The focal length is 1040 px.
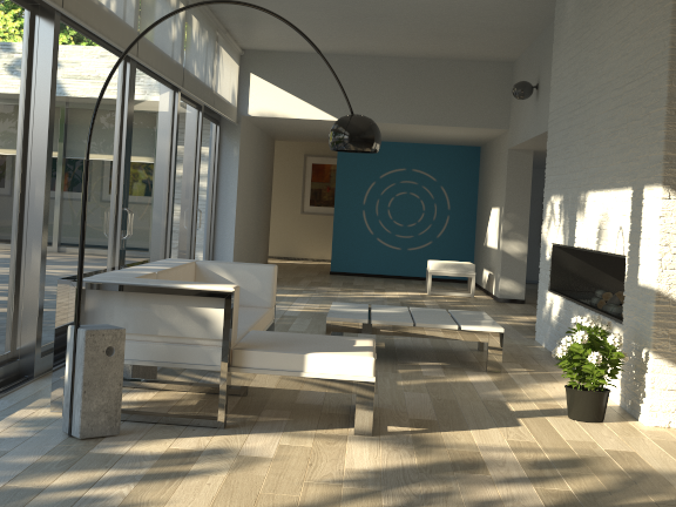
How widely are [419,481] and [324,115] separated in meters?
9.56

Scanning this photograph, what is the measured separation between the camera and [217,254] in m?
13.4

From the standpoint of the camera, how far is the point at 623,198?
6390 millimetres

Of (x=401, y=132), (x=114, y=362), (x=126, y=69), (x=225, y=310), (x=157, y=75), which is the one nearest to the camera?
(x=114, y=362)

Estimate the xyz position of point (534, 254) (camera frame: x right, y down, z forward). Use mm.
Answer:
(3323, 3, 17818)

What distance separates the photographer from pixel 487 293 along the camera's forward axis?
14.6 metres

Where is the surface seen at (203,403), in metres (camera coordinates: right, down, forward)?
(-0.71, 0.78, 5.47)

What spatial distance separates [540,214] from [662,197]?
12309 mm

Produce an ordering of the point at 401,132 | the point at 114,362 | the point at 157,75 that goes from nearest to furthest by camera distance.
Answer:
the point at 114,362 → the point at 157,75 → the point at 401,132

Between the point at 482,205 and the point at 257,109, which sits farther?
the point at 482,205

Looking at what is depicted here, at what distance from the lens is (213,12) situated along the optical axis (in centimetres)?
1081

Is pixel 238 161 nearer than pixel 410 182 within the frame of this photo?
Yes

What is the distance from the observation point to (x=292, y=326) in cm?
920

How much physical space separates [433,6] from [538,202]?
8.37 meters

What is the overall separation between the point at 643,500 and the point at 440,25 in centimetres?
755

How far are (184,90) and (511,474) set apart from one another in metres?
6.12

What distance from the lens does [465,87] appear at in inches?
522

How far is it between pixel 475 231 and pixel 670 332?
11125mm

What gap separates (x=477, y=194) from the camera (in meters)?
16.7

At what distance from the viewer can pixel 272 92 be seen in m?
13.3

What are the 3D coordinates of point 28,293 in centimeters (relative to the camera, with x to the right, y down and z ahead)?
(-173, 23, 578)

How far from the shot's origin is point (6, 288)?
5626mm

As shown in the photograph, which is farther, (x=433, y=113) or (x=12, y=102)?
(x=433, y=113)
